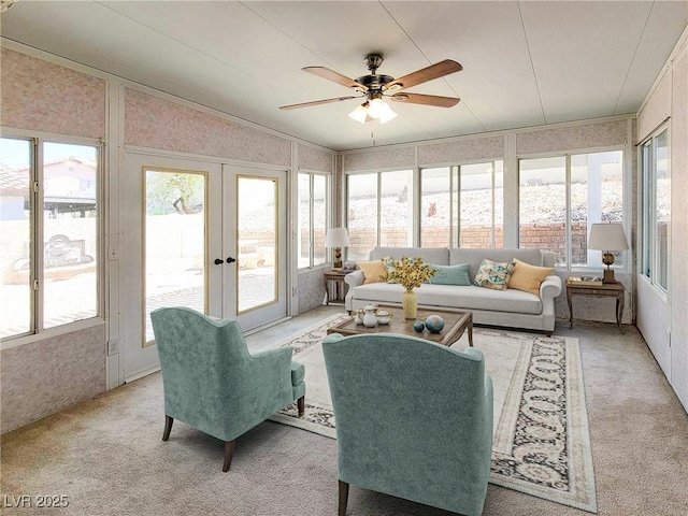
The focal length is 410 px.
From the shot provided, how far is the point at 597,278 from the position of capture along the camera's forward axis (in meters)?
5.07

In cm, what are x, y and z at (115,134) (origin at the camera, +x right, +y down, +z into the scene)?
(-187, -101, 336)

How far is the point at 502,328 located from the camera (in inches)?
194

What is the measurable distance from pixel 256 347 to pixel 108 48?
9.62ft

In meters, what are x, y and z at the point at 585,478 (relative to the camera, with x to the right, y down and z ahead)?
(1.23, 1.13, 2.09)

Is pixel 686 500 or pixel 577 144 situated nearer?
pixel 686 500

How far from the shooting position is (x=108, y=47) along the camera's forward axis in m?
2.81

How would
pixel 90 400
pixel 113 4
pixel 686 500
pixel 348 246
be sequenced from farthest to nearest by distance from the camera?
pixel 348 246, pixel 90 400, pixel 113 4, pixel 686 500

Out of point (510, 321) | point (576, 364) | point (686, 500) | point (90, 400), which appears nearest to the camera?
point (686, 500)

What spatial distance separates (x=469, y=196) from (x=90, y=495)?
5.52 m

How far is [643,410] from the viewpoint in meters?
2.84

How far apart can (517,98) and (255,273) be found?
11.6 ft

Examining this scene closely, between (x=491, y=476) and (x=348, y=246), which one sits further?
(x=348, y=246)

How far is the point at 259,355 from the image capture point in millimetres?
2367

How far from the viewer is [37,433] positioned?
8.65 feet

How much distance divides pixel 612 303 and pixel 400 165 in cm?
347

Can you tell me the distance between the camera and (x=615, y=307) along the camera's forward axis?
16.7ft

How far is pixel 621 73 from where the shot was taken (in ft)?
11.5

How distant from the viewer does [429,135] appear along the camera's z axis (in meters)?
5.94

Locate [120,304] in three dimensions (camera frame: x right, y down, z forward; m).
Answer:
(-1.89, 0.40, 3.48)

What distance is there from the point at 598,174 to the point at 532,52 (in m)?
2.94

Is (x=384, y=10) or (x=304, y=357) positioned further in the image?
(x=304, y=357)

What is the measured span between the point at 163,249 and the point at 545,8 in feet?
11.7
